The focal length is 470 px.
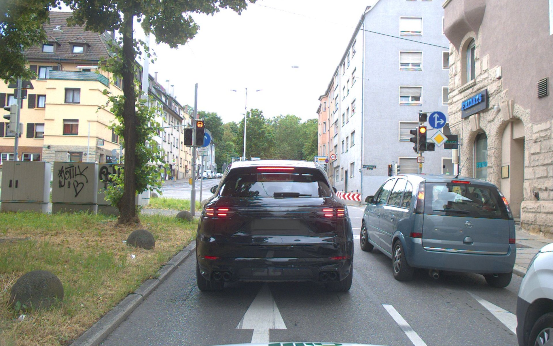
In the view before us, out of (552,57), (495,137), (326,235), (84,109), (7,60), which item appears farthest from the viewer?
(84,109)

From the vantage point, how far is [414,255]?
672 cm

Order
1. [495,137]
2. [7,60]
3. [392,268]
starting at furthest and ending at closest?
1. [495,137]
2. [7,60]
3. [392,268]

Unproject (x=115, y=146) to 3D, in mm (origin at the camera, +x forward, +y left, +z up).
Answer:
(53182, 18931, 2638)

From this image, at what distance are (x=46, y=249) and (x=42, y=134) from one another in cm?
4482

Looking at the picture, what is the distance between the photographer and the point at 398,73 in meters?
37.0

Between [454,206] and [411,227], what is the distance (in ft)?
2.11

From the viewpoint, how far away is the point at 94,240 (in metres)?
7.86

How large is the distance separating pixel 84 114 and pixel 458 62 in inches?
1537

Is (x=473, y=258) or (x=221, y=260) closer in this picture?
(x=221, y=260)

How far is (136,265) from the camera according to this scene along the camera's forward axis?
6.34 m

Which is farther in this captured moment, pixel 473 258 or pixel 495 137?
pixel 495 137

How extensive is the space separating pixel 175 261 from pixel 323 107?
196 feet

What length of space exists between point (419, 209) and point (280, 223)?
2605mm

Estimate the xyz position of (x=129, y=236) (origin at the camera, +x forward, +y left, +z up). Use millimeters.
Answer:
(8828, 2873, -1187)

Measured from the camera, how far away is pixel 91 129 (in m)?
46.4

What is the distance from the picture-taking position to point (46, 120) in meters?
46.1

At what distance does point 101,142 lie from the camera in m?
48.7

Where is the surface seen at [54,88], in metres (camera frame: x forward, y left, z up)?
(46.56, 22.74, 7.83)

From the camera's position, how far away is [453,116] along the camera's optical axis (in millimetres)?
17880

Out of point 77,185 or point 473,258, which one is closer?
point 473,258

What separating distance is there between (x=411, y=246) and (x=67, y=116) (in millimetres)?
46400

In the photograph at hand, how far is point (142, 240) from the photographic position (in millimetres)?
7894
